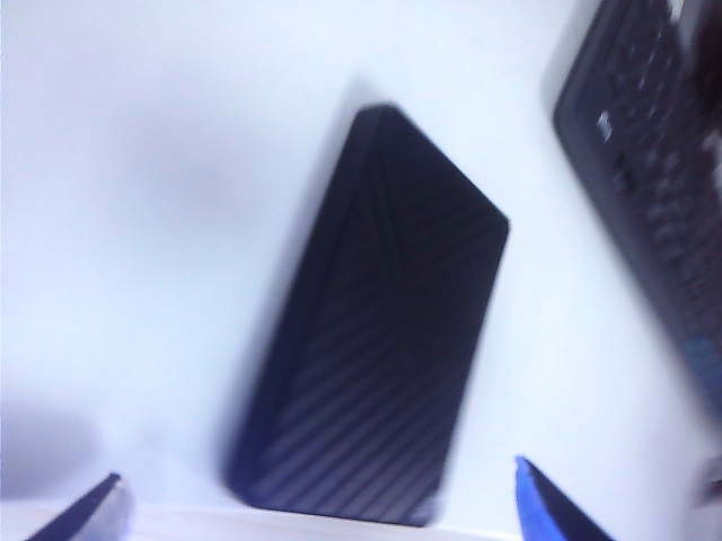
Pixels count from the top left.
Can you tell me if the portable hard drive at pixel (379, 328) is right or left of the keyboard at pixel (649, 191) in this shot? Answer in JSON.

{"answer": "left"}

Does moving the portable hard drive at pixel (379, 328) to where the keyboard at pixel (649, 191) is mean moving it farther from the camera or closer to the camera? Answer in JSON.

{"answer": "farther"}

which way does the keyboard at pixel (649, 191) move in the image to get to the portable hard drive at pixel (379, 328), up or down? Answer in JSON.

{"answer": "down"}

